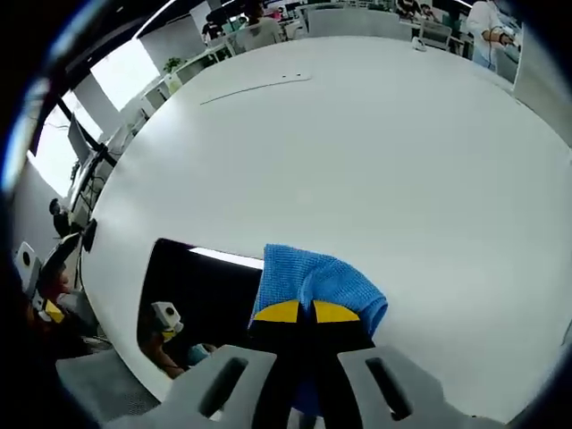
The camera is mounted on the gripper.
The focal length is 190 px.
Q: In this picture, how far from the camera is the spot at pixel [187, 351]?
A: Roughly 0.124m.
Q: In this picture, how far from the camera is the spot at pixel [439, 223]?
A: Roughly 0.132m.
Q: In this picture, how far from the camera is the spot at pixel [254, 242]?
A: Roughly 0.165m.
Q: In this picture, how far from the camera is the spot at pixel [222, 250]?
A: Roughly 0.168m.
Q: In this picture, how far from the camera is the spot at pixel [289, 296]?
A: Roughly 0.110m.
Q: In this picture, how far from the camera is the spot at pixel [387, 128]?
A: Roughly 0.195m.
